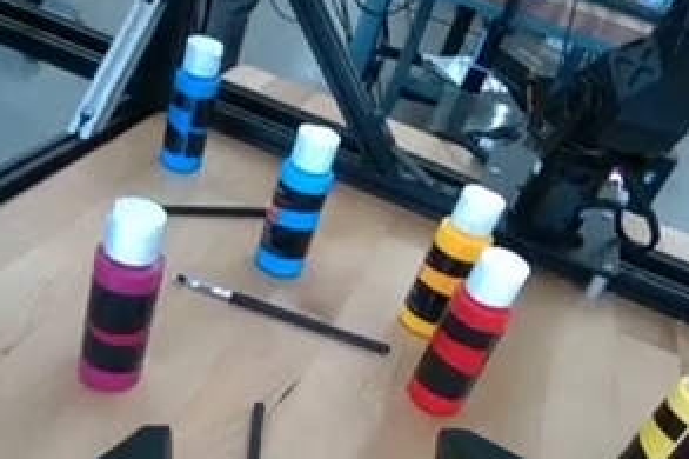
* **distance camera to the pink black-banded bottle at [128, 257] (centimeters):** 35.3
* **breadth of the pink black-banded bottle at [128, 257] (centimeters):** 3.2
